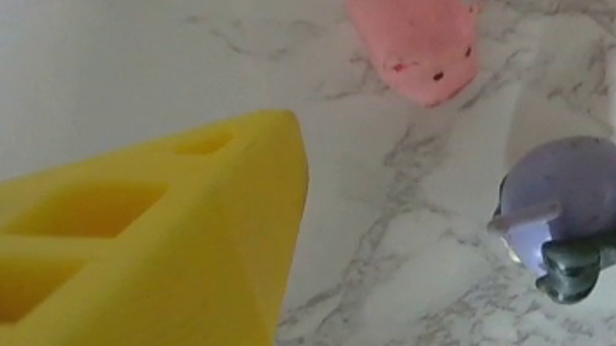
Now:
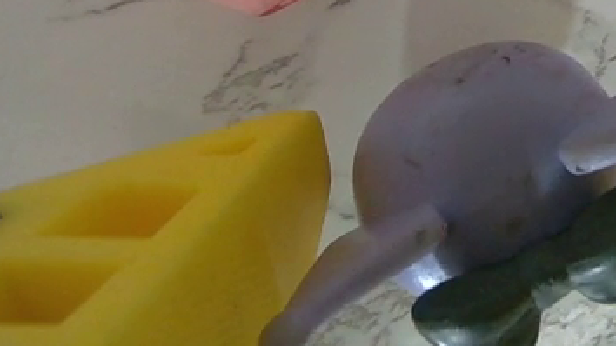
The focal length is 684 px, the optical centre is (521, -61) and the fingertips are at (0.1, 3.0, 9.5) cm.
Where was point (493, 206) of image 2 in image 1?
[585, 206]
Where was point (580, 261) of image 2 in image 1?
out of view
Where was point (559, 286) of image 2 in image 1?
[614, 251]
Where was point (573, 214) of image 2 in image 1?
out of view
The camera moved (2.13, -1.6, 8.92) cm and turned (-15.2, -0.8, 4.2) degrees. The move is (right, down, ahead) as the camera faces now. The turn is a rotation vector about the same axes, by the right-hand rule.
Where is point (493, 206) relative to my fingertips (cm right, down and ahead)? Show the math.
Same point in image 1: (585, 206)
Lens distortion: small
Without the rotation = (585, 206) rotated by (15.2, 0.8, -4.2) degrees = (602, 7)
Parallax in y = 7 - 206 = -199 px
Pixels from centre = 7 - (-61) = 68 px
Depth = (focal length * move down - pixels from centre * move ahead) / parallax = (684 * (-1.6) - 68 * 8.92) / (-199) = (-1094.4 - 606.56) / (-199) = -1700.96 / (-199) = 8.5 cm
Right of the camera = (x - centre x) * depth / focal length = (493 - 521) * 8.5 / 684 = -0.3 cm
Down from the camera = (y - centre y) * depth / focal length = (206 - (-61)) * 8.5 / 684 = 3.3 cm
From the fingertips = (right, down, depth) - fingertips = (-0.3, 3.3, 8.5) - (0.1, 3.0, 9.5) = (-0.4, 0.3, -1.0) cm
Between the fingers? yes
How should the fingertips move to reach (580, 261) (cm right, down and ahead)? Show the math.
Same point in image 1: out of view, so can't triangulate
Depth by eye ~ 7.6 cm
Right of the camera = (x - centre x) * depth / focal length = (580 - 521) * 7.6 / 684 = 0.7 cm
Down from the camera = (y - centre y) * depth / focal length = (261 - (-61)) * 7.6 / 684 = 3.6 cm
From the fingertips = (right, down, depth) - fingertips = (0.7, 3.6, 7.6) - (0.1, 3.0, 9.5) = (0.6, 0.6, -1.9) cm
Between the fingers? yes
